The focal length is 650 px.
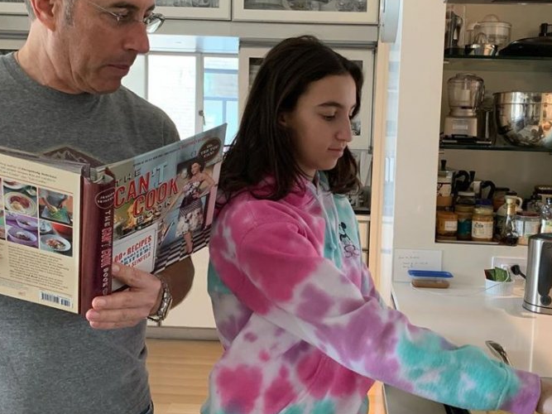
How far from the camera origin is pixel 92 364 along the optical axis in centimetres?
107

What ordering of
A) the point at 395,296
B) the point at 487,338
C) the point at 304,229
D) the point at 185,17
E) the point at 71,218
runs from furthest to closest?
the point at 185,17
the point at 395,296
the point at 487,338
the point at 304,229
the point at 71,218

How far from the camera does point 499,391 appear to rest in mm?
811

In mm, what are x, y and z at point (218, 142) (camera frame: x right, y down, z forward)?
(-84, -94, 954)

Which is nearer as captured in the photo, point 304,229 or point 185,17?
point 304,229

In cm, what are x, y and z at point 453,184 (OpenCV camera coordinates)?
(60, -8, 215)

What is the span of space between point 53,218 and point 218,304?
12.7 inches

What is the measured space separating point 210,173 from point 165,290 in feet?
0.68

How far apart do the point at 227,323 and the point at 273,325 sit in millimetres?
87

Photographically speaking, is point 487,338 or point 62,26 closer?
point 62,26

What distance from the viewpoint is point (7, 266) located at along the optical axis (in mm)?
887

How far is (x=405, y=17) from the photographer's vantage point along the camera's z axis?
6.37ft

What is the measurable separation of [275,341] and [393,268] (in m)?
1.11

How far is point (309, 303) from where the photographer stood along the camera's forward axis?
34.7 inches

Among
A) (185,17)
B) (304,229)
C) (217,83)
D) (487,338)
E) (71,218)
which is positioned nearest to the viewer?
(71,218)

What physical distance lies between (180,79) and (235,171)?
9.51ft

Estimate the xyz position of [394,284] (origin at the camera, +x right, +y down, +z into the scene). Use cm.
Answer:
(37, 24, 198)

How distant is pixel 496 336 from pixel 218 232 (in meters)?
0.80

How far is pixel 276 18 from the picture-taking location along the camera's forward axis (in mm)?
3151

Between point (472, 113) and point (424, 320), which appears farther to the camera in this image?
point (472, 113)

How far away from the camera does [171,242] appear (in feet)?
3.20

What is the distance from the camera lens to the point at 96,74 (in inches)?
40.0

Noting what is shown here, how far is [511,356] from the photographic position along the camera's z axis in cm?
132
